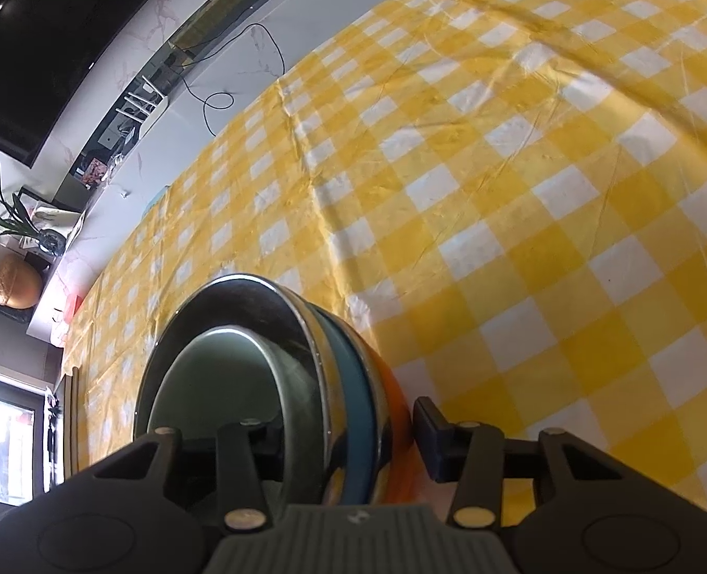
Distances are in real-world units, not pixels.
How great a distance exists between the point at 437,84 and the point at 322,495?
0.924ft

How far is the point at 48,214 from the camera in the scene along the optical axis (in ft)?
4.70

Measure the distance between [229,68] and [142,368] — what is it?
121.8 centimetres

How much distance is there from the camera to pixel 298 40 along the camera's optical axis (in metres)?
1.17

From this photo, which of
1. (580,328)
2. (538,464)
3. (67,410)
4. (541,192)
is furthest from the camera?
(67,410)

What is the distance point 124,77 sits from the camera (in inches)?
48.57

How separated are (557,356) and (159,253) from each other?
0.43 m

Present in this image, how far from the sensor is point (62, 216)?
1477mm

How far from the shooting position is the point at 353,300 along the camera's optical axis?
22.2cm

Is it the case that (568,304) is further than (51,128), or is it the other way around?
(51,128)

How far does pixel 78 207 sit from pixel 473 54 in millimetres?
2013

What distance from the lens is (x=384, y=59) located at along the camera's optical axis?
32.2 cm

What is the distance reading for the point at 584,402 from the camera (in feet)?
0.44

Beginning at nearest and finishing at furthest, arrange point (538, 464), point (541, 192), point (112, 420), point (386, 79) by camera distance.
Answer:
point (538, 464) → point (541, 192) → point (386, 79) → point (112, 420)

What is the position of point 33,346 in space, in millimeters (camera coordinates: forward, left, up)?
(1822, 2017, -331)

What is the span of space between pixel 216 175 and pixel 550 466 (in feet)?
1.42

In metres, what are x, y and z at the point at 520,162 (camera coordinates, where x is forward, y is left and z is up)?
(0.197, -0.093, 0.071)

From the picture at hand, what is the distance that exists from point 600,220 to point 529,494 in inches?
5.03

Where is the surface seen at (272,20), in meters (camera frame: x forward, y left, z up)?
(1.090, 0.278, 0.919)

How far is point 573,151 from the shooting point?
0.591ft

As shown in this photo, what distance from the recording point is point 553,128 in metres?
0.19

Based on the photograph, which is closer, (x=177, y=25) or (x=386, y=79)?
(x=386, y=79)

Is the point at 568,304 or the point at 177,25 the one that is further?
the point at 177,25
